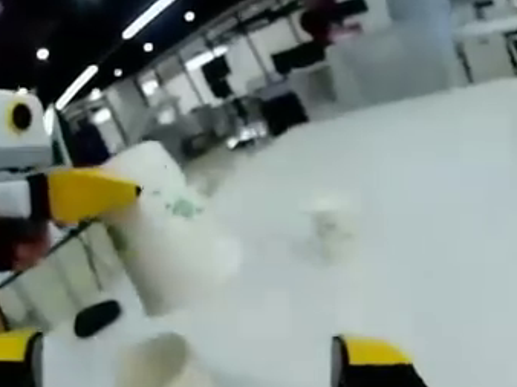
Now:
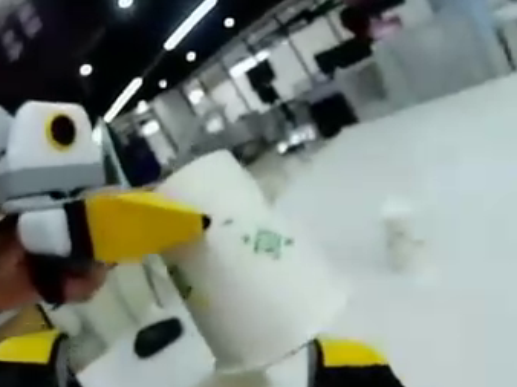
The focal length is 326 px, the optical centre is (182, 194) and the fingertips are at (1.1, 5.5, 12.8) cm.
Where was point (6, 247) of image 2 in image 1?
out of view
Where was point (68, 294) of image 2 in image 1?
[18, 257]
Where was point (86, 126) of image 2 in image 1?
[40, 112]
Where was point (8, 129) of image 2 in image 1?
out of view
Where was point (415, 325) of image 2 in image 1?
[338, 309]
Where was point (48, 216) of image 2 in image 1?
[12, 185]
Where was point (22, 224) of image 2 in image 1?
out of view
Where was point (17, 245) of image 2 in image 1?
out of view
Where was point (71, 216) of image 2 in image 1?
[32, 185]
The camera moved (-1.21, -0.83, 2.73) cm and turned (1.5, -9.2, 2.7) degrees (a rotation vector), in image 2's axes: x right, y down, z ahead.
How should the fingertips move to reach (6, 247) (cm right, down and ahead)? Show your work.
Same point in image 1: out of view, so can't triangulate
Depth ≈ 17.6 cm
Right of the camera ≈ -10.7 cm
Down from the camera ≈ 3.2 cm
From the fingertips = (right, down, depth) − fingertips = (-10.7, 3.2, 17.6) − (1.1, 5.5, 12.8) = (-11.8, -2.3, 4.8) cm
If I closed now, would that point be between the fingertips? no
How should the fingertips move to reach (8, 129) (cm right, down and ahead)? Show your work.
Same point in image 1: out of view, so can't triangulate
Depth ≈ 19.4 cm
Right of the camera ≈ -11.8 cm
Down from the camera ≈ -4.4 cm
From the fingertips = (right, down, depth) − fingertips = (-11.8, -4.4, 19.4) − (1.1, 5.5, 12.8) = (-12.9, -9.9, 6.6) cm
If I closed now, would that point be between the fingertips? no
